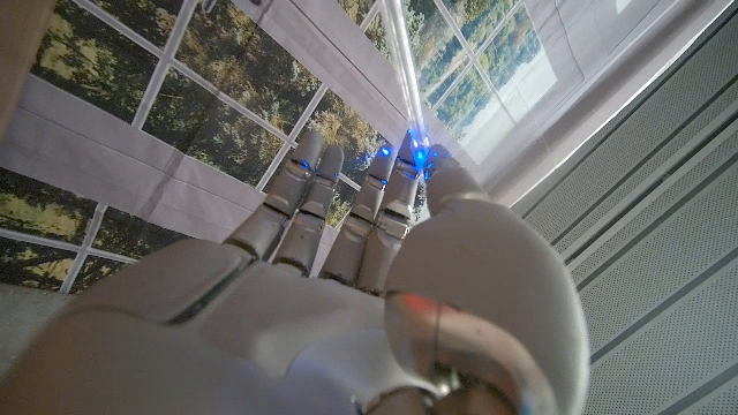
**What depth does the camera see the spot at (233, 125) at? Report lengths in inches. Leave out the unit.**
17.2

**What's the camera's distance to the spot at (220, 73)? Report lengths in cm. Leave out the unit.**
39.4

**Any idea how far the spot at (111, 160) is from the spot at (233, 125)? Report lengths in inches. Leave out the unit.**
7.6

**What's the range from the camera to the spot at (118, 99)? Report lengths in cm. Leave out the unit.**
37.4

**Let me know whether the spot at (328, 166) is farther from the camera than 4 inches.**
Yes

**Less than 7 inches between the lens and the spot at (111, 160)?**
No

